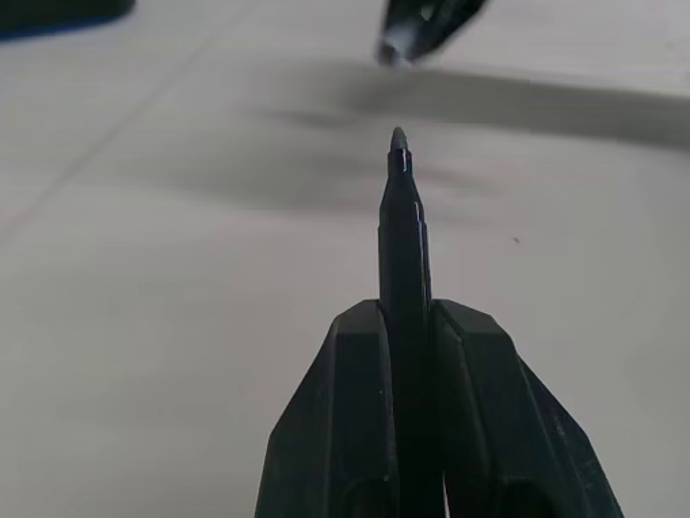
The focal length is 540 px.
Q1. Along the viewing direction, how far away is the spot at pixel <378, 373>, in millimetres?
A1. Around 68 millimetres.

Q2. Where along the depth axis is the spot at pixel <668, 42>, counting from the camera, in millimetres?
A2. Around 404 millimetres.

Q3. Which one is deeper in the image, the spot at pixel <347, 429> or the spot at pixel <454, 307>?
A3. The spot at pixel <454, 307>.

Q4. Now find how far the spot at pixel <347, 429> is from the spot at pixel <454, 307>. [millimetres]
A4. Around 33 millimetres.

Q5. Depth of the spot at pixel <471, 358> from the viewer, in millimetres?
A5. Around 70 millimetres.

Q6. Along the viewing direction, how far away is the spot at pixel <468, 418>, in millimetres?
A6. Around 64 millimetres.

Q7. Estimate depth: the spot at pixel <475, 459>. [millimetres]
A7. Around 61 millimetres.

